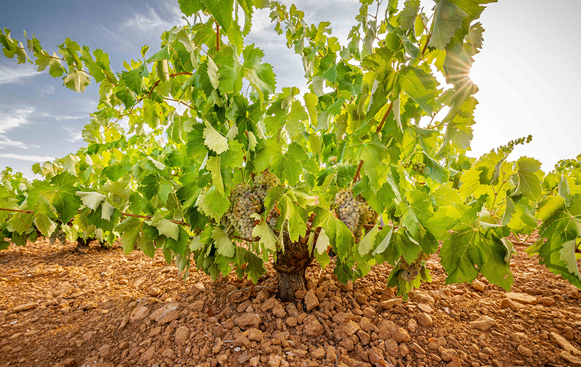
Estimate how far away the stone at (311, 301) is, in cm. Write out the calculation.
Endpoints: (307, 291), (315, 306)
Actual size: about 5.0 cm
Apparent size = sqrt((315 - 307)^2 + (306 - 291)^2) = 17 px
Focal length: about 250 px
Distance = focal length * actual size / apparent size = 250 * 5.0 / 17 = 73.5 cm
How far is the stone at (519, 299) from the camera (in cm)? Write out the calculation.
Endpoints: (504, 295), (537, 298)
Actual size: about 9.7 cm
Apparent size = sqrt((537 - 504)^2 + (298 - 295)^2) = 33 px
Distance = focal length * actual size / apparent size = 250 * 9.7 / 33 = 73.5 cm
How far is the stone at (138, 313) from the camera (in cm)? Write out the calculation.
Endpoints: (130, 316), (149, 309)
Actual size: about 6.2 cm
Apparent size = sqrt((149 - 130)^2 + (316 - 309)^2) = 20 px
Distance = focal length * actual size / apparent size = 250 * 6.2 / 20 = 77.5 cm
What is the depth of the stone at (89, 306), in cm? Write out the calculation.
Endpoints: (81, 307), (97, 304)
Actual size: about 5.4 cm
Apparent size = sqrt((97 - 81)^2 + (307 - 304)^2) = 16 px
Distance = focal length * actual size / apparent size = 250 * 5.4 / 16 = 84.4 cm
